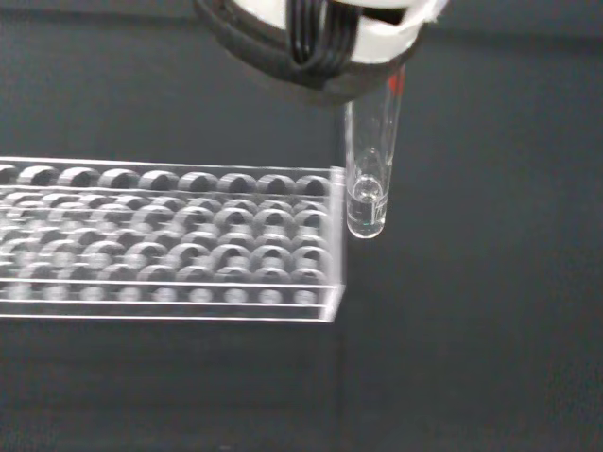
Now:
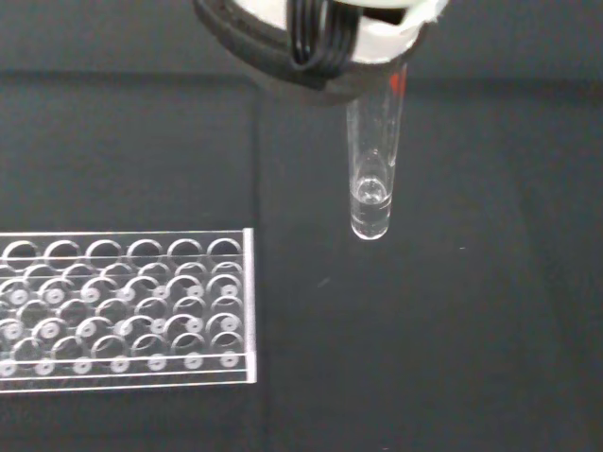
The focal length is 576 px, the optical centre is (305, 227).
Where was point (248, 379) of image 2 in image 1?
[324, 318]
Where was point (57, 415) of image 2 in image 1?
[144, 341]
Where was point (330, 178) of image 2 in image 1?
[406, 128]
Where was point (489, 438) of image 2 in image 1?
[566, 387]
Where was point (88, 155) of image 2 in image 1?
[169, 97]
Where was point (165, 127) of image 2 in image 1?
[243, 73]
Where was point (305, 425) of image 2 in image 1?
[382, 364]
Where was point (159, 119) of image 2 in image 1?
[237, 65]
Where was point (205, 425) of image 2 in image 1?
[285, 358]
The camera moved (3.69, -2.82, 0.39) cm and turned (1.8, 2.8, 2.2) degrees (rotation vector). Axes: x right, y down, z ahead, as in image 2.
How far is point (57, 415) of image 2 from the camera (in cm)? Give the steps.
Match in image 1: (144, 341)
Lens distortion: small
With the camera's turn undone = (144, 341) rotated by (-1.8, -2.8, -2.2) degrees = (117, 369)
Shift in x = 117 - 57 = 60 px
Pixels from centre = 117 - 305 = -188 px
Depth = (focal length × move right - pixels from centre × move ahead) / shift = (576 × 3.69 - (-188) × 0.39) / 60 = (2125.44 - (-73.32)) / 60 = 2198.76 / 60 = 36.6 cm
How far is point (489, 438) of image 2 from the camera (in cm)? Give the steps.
Match in image 1: (566, 387)
Lens distortion: small
With the camera's turn undone = (566, 387) rotated by (-1.8, -2.8, -2.2) degrees = (541, 394)
Shift in x = 541 - 489 = 52 px
Pixels from centre = 541 - 305 = 236 px
Depth = (focal length × move right - pixels from centre × move ahead) / shift = (576 × 3.69 - 236 × 0.39) / 52 = (2125.44 - 92.04) / 52 = 2033.4 / 52 = 39.1 cm
